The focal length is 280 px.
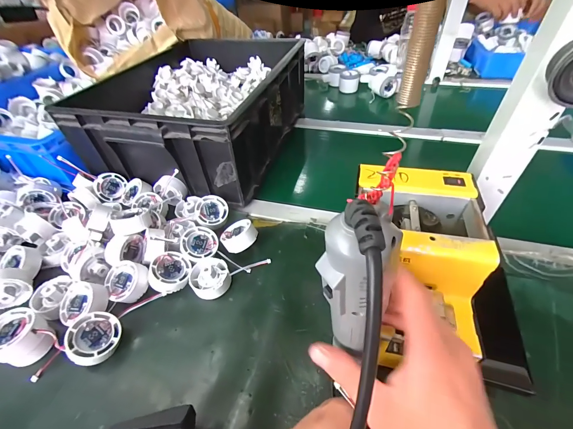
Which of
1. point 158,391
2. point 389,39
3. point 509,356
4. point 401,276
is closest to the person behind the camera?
point 401,276

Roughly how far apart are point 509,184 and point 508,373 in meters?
0.21

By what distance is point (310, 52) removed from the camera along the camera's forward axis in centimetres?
97.7

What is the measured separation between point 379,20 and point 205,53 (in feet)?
3.16

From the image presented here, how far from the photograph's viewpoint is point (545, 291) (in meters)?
0.36

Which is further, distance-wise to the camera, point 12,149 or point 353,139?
point 353,139

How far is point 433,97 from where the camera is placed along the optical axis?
910 millimetres

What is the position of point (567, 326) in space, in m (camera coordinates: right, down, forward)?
(0.333, 0.133, 0.332)

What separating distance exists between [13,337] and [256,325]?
0.885 feet

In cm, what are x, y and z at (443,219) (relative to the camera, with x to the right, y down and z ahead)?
(18.2, 0.5, 32.3)

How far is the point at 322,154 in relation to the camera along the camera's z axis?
1089 mm

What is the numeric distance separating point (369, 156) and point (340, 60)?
0.37 m

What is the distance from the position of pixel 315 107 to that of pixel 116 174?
764 millimetres

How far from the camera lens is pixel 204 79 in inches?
27.82

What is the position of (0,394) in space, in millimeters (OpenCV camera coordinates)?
(-319, 201, 313)

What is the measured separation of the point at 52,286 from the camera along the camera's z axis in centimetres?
37.4

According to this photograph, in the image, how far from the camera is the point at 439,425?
0.540 ft

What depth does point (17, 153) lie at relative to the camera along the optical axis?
53.1 cm

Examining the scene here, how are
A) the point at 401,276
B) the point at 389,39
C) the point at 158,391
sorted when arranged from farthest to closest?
the point at 389,39, the point at 158,391, the point at 401,276

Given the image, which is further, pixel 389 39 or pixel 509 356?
pixel 389 39

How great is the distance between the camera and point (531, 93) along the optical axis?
0.870 feet

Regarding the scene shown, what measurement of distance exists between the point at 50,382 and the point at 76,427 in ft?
0.24

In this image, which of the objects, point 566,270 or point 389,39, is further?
point 389,39
